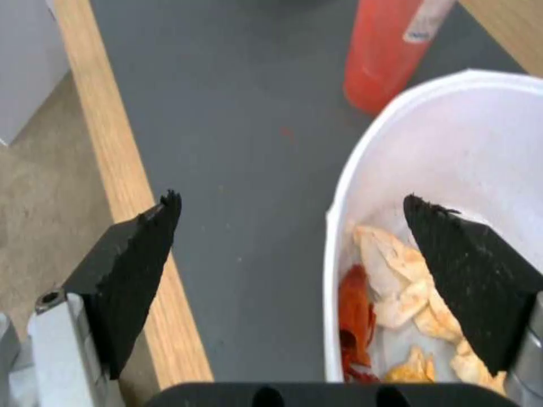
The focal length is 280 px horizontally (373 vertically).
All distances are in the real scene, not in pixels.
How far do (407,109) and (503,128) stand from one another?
69 mm

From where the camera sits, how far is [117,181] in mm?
243

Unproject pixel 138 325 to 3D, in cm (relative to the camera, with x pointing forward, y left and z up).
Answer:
(9.0, 4.4, -3.1)

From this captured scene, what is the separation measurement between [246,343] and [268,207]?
0.084 metres

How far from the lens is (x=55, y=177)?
110.3 cm

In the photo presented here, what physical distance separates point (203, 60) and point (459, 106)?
0.228m

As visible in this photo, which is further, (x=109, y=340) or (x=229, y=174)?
(x=229, y=174)

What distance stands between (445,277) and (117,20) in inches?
13.81

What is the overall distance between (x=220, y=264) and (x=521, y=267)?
184 millimetres

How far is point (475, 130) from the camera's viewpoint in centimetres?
18.5

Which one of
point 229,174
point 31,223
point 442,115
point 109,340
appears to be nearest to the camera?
point 109,340

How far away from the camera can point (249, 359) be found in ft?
0.659

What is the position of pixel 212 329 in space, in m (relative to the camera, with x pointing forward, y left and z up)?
(0.206, 0.045, -0.072)

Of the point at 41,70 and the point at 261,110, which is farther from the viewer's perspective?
the point at 41,70

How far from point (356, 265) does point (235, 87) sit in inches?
6.74

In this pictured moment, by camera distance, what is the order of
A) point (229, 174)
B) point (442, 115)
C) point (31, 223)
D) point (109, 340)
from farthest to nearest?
point (31, 223) > point (229, 174) > point (442, 115) > point (109, 340)

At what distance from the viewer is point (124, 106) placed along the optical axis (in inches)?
10.45

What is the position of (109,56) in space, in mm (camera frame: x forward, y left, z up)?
(284, 169, 114)

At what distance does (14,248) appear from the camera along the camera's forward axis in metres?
1.012

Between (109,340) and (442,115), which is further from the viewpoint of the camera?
(442,115)

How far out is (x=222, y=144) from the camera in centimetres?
25.4

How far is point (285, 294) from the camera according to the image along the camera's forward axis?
0.706 feet

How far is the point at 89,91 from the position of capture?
0.887 feet
